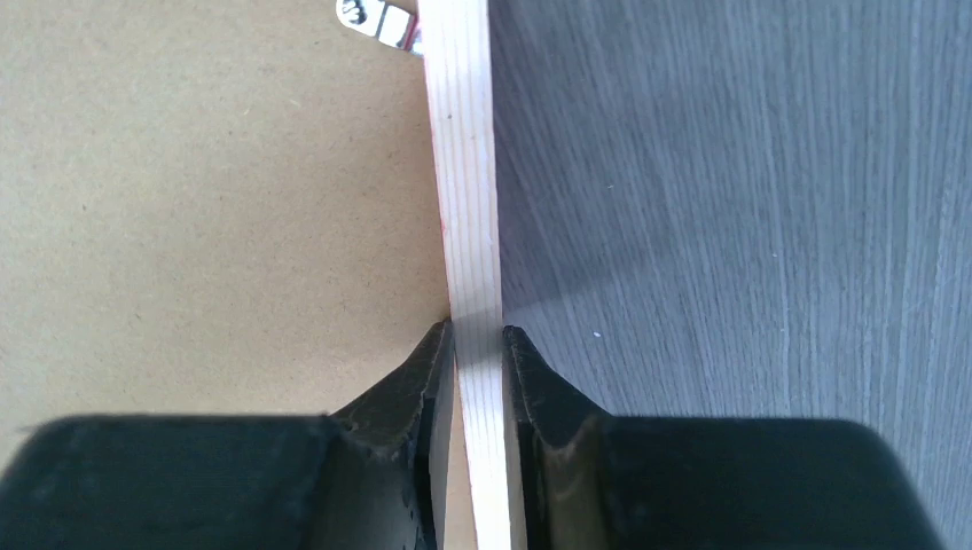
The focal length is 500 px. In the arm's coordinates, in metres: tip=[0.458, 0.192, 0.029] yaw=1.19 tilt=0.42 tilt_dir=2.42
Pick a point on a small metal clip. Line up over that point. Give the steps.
Small metal clip: at (393, 23)
Going straight down, the gripper lands at: (478, 332)
Gap right in the picture ~ -0.018 m
Gap up in the picture ~ 0.083 m
Picture right, in the arm's axes = (cos(yaw), sin(yaw)) = (cos(1.19), sin(1.19)) = (0.372, 0.928)
Picture up, in the arm's axes = (-sin(yaw), cos(yaw)) = (-0.928, 0.372)
Move = gap right * picture right + gap up * picture up = -0.018 * (0.372, 0.928) + 0.083 * (-0.928, 0.372) = (-0.084, 0.014) m
New position = tip + move = (0.458, 0.192) + (-0.084, 0.014) = (0.374, 0.206) m
Length of the move = sqrt((-0.084)**2 + 0.014**2) = 0.085 m
Lined up to begin with (within 0.02 m)? 0.085 >= 0.02, so no
